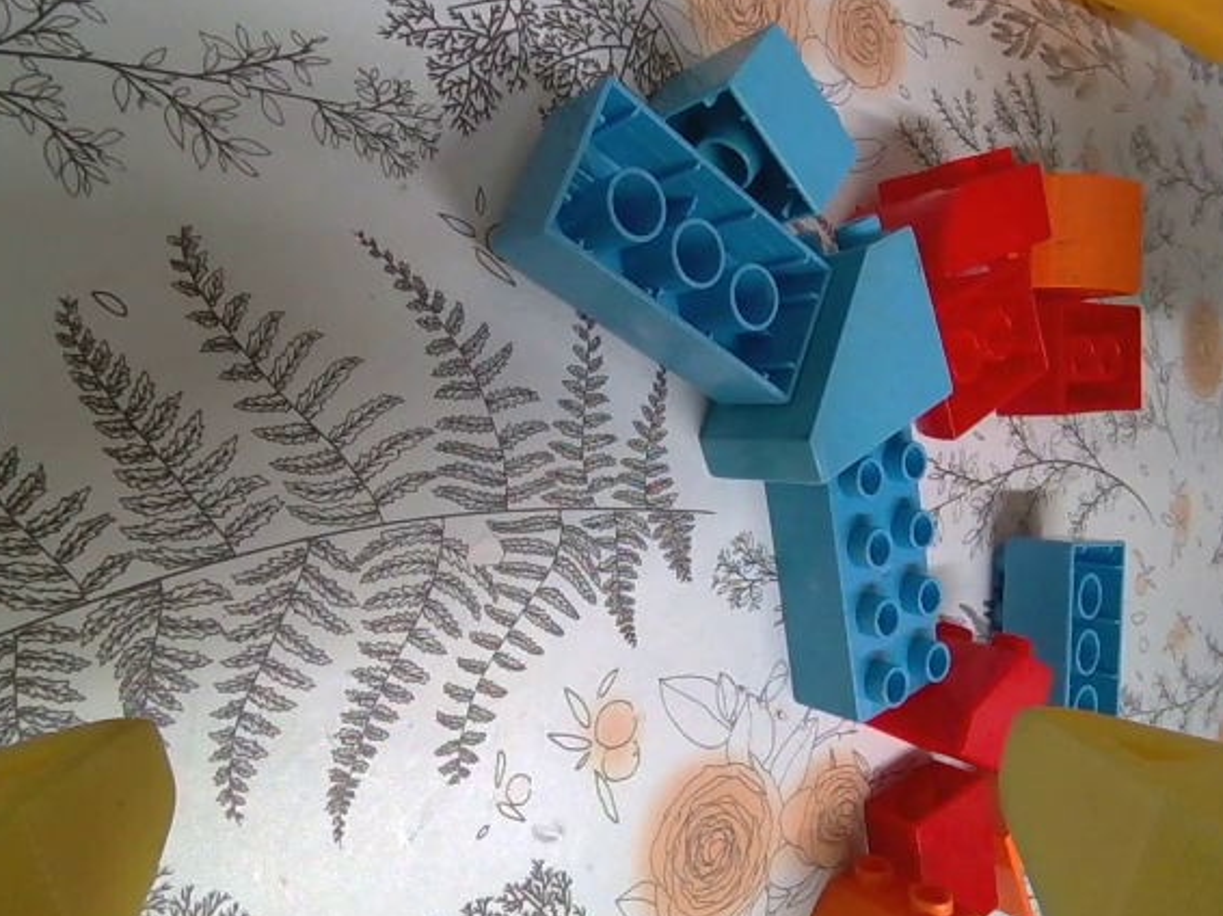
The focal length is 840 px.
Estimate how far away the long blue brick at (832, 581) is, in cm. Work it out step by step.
Actual span ≈ 3.6 cm
Opposite edges: (781, 589), (927, 568)
Span in pixels = √((927 - 781)² + (589 - 568)²) = 148 px
Depth = focal length · actual span / span in pixels = 840 · 3.6 / 148 = 20.4 cm
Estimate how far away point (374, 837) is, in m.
0.146
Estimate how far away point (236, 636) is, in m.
0.134
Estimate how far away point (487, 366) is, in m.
0.158
